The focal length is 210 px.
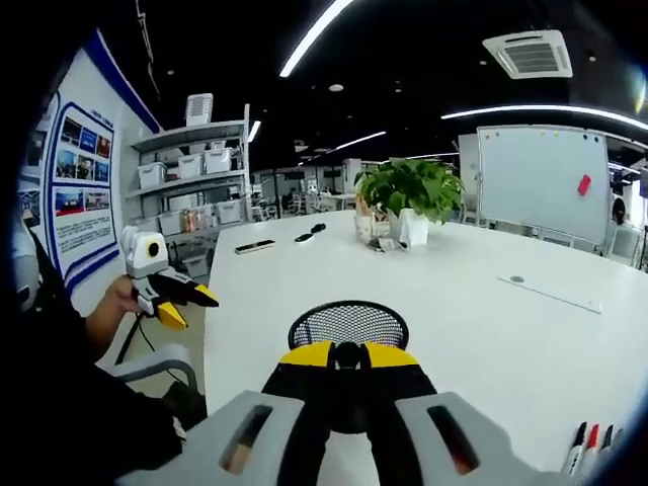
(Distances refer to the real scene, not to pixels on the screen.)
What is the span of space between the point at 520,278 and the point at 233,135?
2.998 m

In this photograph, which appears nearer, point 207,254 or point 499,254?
point 499,254

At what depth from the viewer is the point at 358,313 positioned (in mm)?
188

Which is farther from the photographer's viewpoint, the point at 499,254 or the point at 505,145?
the point at 505,145

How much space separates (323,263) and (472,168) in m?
5.283

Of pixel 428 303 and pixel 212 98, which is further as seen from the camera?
pixel 212 98

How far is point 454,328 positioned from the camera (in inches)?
10.62

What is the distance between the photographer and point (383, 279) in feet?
1.525

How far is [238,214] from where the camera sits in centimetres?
221.3

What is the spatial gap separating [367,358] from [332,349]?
0.018m

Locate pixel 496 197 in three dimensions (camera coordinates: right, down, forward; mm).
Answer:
(957, -302, 1020)

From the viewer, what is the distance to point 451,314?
1.005 feet

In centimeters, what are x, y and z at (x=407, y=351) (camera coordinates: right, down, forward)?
(8.7, 13.4, 24.1)

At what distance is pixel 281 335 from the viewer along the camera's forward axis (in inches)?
11.46

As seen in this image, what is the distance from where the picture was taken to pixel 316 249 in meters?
0.738

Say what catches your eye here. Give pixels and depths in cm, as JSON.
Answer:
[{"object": "holder", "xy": [349, 323], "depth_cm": 18.7}]

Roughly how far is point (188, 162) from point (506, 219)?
2777mm

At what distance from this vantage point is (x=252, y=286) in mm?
469
